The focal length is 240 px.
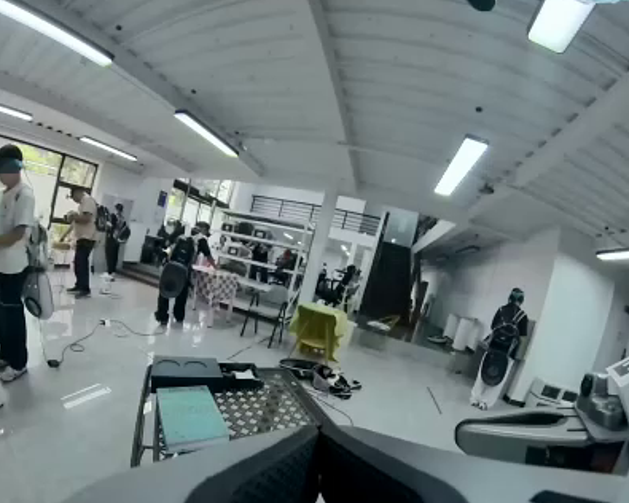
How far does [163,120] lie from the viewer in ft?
10.67

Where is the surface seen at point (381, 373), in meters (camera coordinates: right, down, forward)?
(0.916, 1.613, 2.876)

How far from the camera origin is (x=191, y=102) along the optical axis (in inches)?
110.16

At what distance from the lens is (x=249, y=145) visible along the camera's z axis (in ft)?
12.97

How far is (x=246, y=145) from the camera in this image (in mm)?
3947

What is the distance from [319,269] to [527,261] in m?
3.73

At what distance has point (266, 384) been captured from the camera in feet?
2.85

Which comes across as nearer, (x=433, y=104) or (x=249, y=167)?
(x=433, y=104)

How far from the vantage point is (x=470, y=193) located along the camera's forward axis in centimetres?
338.3

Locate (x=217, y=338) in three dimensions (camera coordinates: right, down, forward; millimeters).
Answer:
(-1249, 1062, 2786)

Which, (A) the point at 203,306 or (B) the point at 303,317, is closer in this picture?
(B) the point at 303,317

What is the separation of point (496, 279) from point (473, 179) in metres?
2.42

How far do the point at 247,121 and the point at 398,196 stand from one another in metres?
2.73

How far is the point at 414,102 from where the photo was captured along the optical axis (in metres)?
2.10

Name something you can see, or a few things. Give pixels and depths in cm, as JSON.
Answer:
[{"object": "flat black box", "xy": [198, 371], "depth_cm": 70.9}, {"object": "teal box", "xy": [188, 414], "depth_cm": 52.2}]

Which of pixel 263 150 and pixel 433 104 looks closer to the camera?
pixel 433 104

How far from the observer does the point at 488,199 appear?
3009mm

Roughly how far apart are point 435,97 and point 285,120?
1.78m
